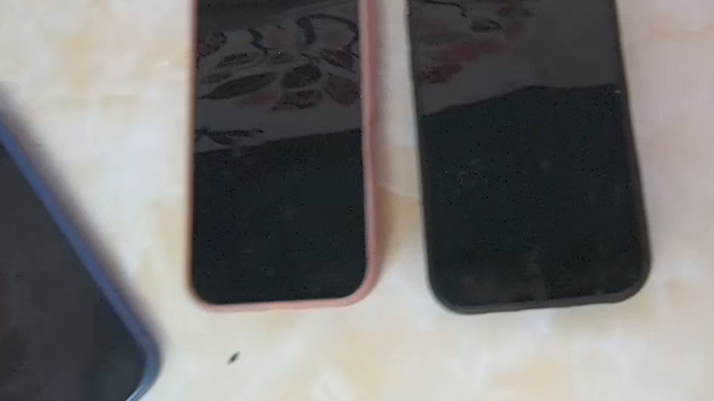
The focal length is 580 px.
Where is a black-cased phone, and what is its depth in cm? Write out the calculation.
Location: (524, 84)
Opposite edges: (415, 102), (626, 77)
Size in the image = √((626 - 415)² + (102 - 77)²) = 212 px
Actual size ≈ 7.3 cm
Distance from the camera = focal length · actual size / size in the image = 580 · 7.3 / 212 = 20.0 cm
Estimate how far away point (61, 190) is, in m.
0.244
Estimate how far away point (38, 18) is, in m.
0.261
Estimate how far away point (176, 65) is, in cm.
24.3
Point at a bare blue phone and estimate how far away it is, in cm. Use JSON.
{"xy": [6, 292], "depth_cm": 23.1}
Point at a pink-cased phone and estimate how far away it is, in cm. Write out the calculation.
Location: (279, 103)
Opposite edges: (192, 104), (364, 104)
Size in the image = 364 - 192 = 172 px
Actual size ≈ 6.8 cm
Distance from the camera = focal length · actual size / size in the image = 580 · 6.8 / 172 = 22.9 cm
